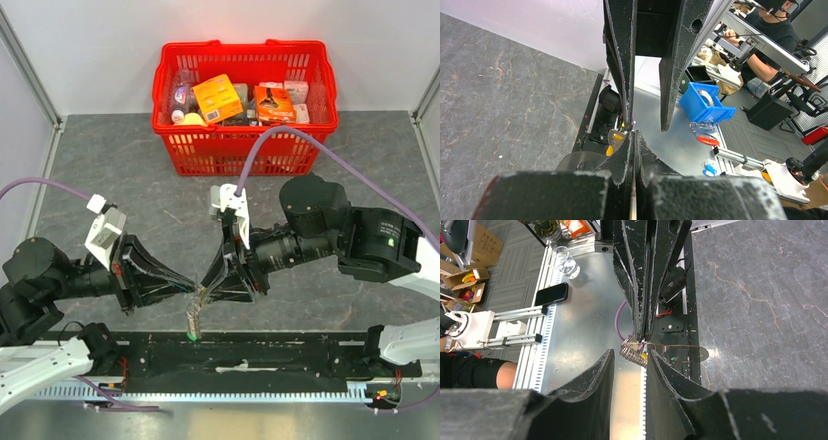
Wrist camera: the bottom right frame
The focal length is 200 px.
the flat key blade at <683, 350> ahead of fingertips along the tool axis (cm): 20.8
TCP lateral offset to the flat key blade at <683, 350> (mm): right 137
